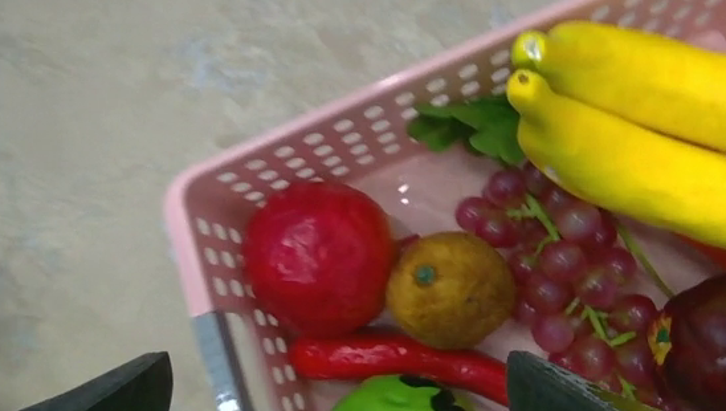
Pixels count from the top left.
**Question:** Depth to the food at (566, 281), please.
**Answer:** 25.6 centimeters from the camera.

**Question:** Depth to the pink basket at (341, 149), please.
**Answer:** 28.2 centimeters from the camera.

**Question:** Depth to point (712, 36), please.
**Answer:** 29.1 centimeters from the camera.

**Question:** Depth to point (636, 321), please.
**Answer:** 25.4 centimeters from the camera.

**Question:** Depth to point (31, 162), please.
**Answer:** 38.1 centimeters from the camera.

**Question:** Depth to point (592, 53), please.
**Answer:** 22.0 centimeters from the camera.

